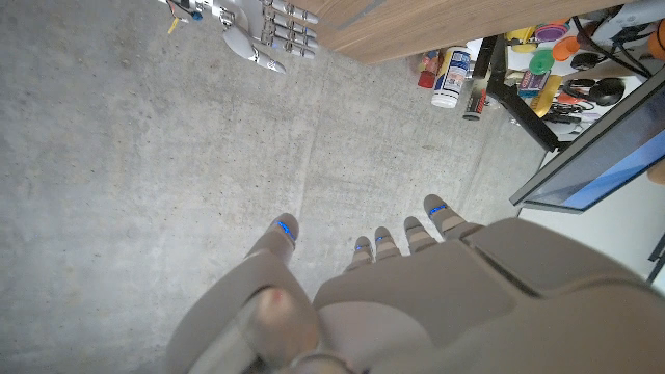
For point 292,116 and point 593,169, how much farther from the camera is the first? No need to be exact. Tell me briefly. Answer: Just about 372 millimetres.
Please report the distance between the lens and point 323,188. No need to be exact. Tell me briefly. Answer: About 1182 millimetres from the camera.
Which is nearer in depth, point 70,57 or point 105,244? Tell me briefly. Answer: The closer one is point 70,57.
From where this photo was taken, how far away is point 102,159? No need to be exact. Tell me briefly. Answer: Estimated at 791 millimetres.
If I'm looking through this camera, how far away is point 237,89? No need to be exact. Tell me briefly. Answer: Close to 898 millimetres.
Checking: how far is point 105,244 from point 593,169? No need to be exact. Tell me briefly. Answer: Just about 1615 millimetres.
